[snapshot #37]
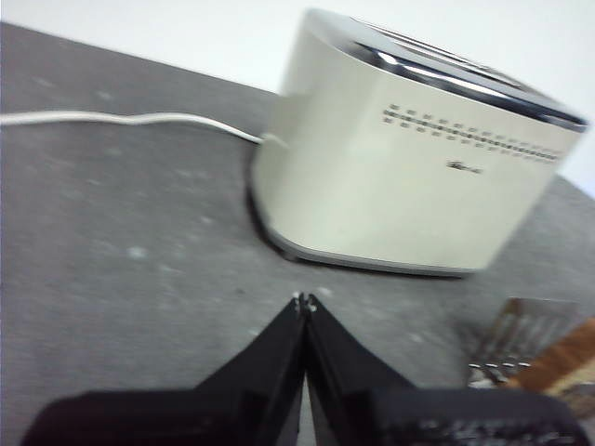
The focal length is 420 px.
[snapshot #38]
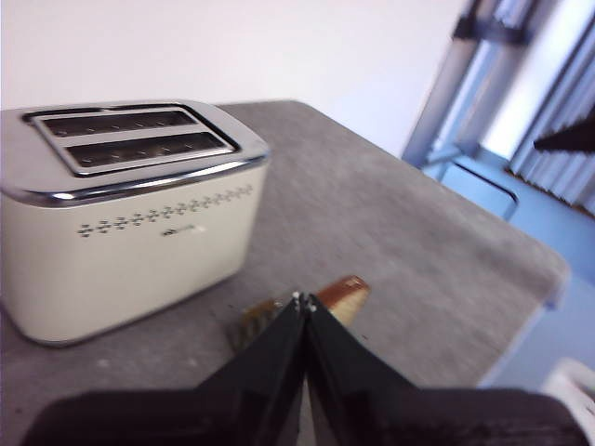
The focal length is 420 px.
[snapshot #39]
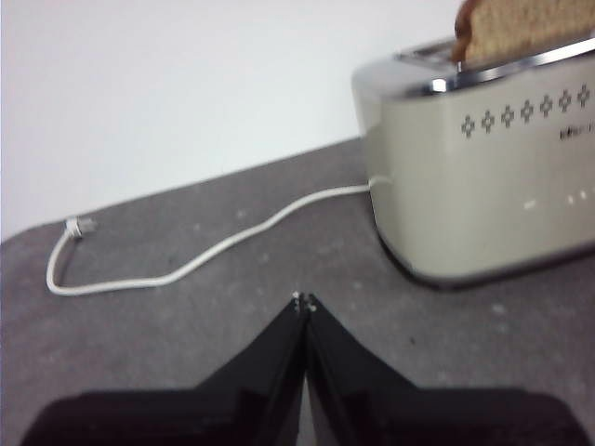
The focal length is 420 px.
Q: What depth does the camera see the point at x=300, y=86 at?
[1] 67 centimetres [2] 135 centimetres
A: 1
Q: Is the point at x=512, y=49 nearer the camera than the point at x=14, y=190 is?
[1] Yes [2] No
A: 1
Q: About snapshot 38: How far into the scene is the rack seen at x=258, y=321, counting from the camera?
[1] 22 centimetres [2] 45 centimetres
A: 2
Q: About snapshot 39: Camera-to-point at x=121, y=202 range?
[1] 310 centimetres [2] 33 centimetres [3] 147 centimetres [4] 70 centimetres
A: 4
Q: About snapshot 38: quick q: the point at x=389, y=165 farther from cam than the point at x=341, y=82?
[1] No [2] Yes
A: 1
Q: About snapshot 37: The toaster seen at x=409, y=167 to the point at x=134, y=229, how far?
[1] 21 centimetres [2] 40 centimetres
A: 1
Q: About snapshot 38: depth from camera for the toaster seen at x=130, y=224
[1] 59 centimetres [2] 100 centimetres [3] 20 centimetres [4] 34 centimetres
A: 4
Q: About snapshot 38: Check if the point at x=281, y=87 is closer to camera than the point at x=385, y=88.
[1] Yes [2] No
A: 1
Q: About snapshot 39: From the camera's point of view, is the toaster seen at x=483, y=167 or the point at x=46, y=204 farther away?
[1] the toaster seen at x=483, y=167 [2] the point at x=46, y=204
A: 2
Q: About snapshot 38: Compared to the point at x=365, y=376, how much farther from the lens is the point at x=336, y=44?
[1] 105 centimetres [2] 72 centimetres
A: 1
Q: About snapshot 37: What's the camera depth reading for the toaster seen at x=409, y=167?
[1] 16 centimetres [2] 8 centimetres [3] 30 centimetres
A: 3
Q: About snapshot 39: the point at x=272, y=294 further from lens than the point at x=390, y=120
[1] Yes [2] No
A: 1
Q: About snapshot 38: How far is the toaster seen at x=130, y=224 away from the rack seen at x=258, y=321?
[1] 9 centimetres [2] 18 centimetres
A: 2
